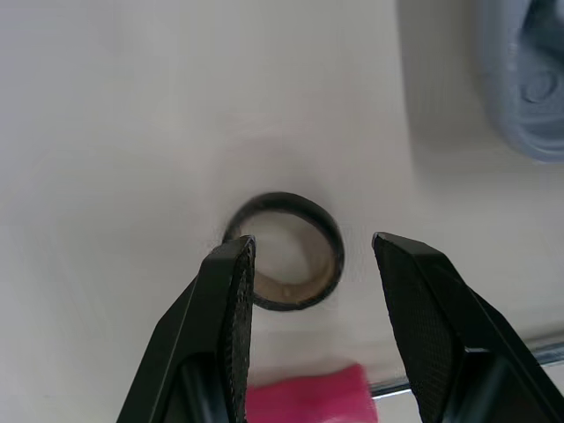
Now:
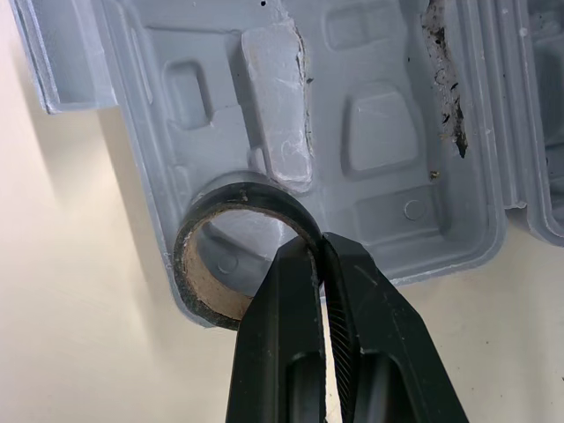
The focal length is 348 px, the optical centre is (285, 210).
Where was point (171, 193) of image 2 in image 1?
moved
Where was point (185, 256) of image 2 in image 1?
moved
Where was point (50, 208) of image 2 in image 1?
out of view
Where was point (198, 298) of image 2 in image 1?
moved
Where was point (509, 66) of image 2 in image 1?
out of view
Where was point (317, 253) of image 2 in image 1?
on the gripper
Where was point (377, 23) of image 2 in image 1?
out of view
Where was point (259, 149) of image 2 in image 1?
moved
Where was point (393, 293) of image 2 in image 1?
on the gripper
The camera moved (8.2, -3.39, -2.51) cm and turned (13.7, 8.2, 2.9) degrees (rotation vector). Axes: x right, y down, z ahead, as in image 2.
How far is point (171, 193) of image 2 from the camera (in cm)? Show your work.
In image 1: it moved, so can't triangulate
Depth by eye ≈ 10.9 cm
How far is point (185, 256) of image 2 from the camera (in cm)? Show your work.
In image 1: it moved, so can't triangulate
Depth by eye ≈ 9.2 cm
